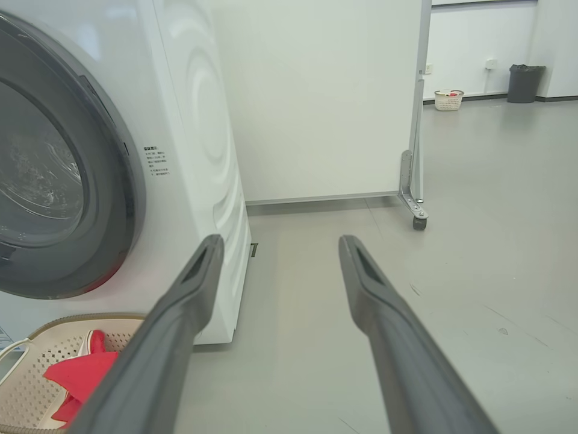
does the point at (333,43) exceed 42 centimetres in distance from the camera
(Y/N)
Y.
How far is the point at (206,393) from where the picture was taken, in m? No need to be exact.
0.55 metres.
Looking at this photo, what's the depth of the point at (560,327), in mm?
613 millimetres.
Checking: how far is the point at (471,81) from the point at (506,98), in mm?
394 millimetres.
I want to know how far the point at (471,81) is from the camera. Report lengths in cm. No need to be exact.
337 centimetres.
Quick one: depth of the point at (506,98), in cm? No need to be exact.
329 centimetres.
